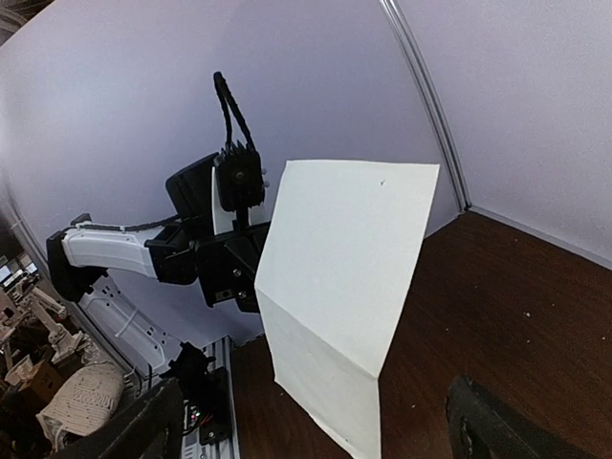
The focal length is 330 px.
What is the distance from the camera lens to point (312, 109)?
2.194ft

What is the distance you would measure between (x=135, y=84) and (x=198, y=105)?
146mm

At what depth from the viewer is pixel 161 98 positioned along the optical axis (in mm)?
578

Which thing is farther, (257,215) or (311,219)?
(257,215)

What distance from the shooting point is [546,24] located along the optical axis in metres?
0.336

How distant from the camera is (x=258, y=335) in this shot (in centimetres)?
78.7

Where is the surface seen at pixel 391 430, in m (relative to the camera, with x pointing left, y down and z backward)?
(-0.114, 0.287, -0.386)

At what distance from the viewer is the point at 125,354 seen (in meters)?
0.706

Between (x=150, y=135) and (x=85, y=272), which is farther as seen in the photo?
(x=150, y=135)

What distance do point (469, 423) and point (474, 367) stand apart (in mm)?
417

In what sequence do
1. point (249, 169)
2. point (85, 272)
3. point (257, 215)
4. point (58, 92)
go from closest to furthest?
point (249, 169), point (257, 215), point (85, 272), point (58, 92)

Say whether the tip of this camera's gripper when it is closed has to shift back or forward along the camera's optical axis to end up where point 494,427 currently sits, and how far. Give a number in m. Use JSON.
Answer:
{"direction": "back", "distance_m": 0.031}

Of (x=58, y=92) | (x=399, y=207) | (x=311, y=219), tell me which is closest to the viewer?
(x=399, y=207)

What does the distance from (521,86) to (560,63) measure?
106 millimetres

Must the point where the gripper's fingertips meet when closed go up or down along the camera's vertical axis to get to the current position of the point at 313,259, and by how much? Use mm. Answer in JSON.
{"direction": "up", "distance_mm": 37}

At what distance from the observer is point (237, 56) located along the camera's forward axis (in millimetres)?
596

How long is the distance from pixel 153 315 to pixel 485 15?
0.952 meters

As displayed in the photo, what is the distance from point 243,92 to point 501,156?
0.567m

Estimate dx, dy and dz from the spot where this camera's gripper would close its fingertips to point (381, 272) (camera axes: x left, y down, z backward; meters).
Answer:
(-0.029, -0.035, -0.044)

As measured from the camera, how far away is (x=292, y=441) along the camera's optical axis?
438 mm

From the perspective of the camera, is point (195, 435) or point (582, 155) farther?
point (195, 435)

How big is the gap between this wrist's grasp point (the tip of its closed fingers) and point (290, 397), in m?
0.501

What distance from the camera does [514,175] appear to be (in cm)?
59.7

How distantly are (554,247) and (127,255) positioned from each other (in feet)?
2.413

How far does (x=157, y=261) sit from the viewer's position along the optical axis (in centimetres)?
37.0

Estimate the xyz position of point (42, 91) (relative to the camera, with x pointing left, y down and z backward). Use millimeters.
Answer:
(580, -294, -491)

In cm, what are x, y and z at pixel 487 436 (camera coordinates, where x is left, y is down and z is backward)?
(-4.6, 5.5, -6.4)
